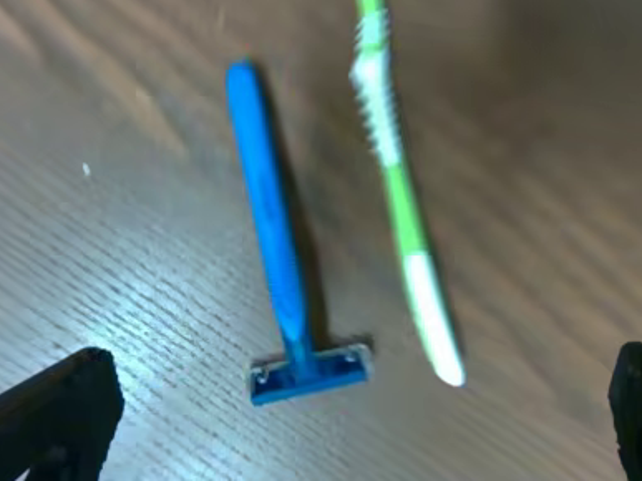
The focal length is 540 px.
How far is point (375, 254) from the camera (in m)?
0.193
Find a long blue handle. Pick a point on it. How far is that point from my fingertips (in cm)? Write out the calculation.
Where the fingertips would meet: at (347, 374), depth ≈ 9.5 cm
Long blue handle: at (251, 123), depth ≈ 17.7 cm
Forward = object depth - fingertip depth = 17.7 - 9.5 = 8.2 cm
Right of the fingertips ≈ -3.2 cm
Down from the fingertips ≈ -5.4 cm
Total distance = √(forward² + right² + down²) = √(8.2² + (-3.2)² + (-5.4)²) = 10.3 cm
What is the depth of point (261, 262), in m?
0.190
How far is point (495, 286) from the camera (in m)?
0.196
